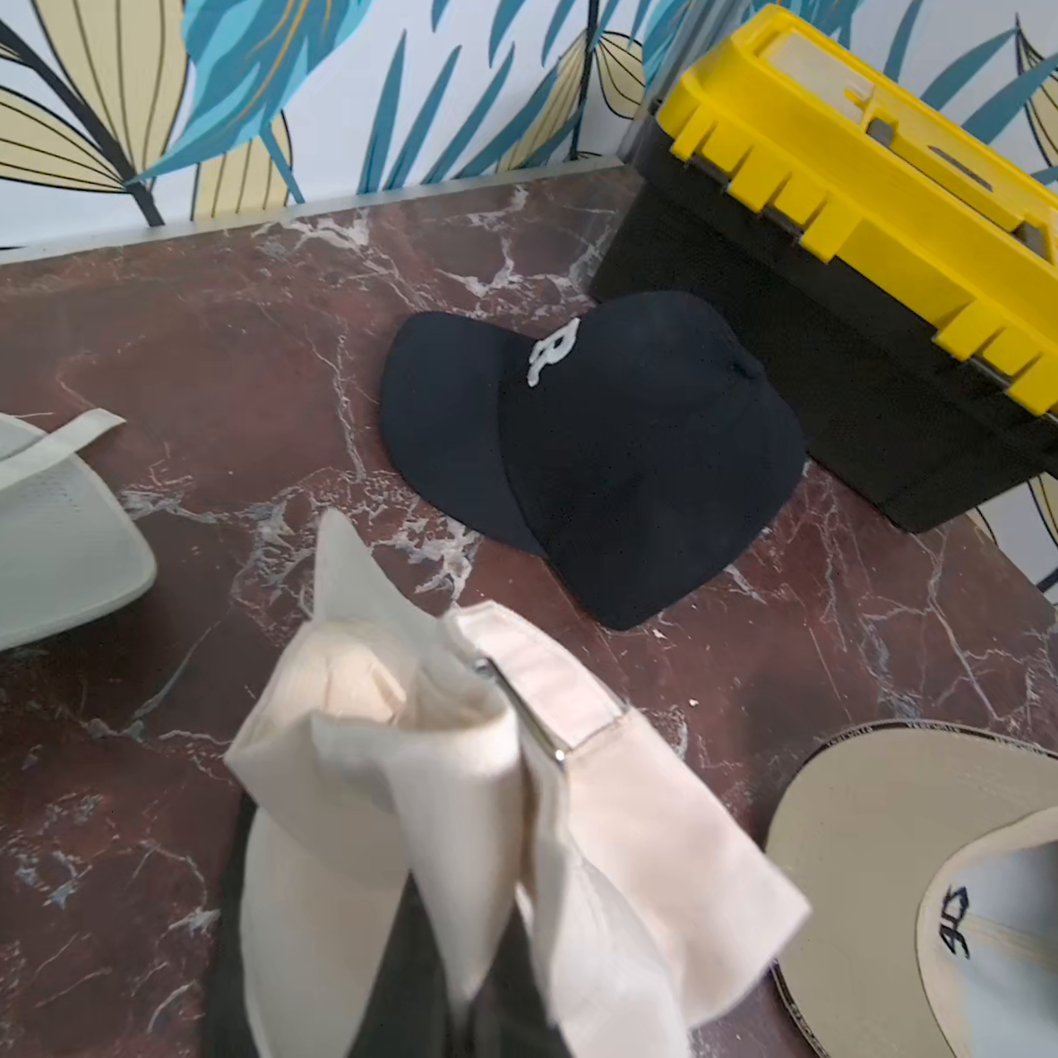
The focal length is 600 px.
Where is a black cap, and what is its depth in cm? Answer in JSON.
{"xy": [609, 443], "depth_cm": 31.2}
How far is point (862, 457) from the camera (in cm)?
46.6
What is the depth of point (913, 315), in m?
0.377
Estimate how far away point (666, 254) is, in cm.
44.6
